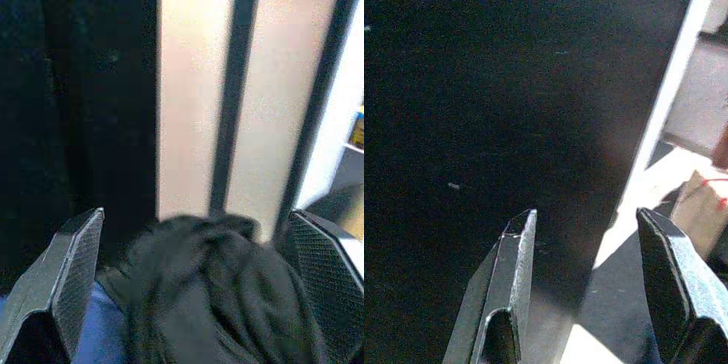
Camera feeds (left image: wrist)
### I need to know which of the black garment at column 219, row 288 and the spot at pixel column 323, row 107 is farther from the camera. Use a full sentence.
Of the black garment at column 219, row 288 and the spot at pixel column 323, row 107, the one with the larger depth is the spot at pixel column 323, row 107.

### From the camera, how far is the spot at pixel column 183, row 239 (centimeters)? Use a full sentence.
The spot at pixel column 183, row 239 sits 19 centimeters from the camera.

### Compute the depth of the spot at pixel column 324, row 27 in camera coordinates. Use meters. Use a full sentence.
In this image, the depth of the spot at pixel column 324, row 27 is roughly 0.80 meters.

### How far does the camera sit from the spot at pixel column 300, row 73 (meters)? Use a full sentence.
Relative to the camera, the spot at pixel column 300, row 73 sits at a depth of 0.83 meters.

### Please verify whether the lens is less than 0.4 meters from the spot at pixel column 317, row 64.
No

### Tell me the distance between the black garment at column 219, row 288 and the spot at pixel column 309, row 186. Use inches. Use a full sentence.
Taking depth into account, the black garment at column 219, row 288 and the spot at pixel column 309, row 186 are 36 inches apart.

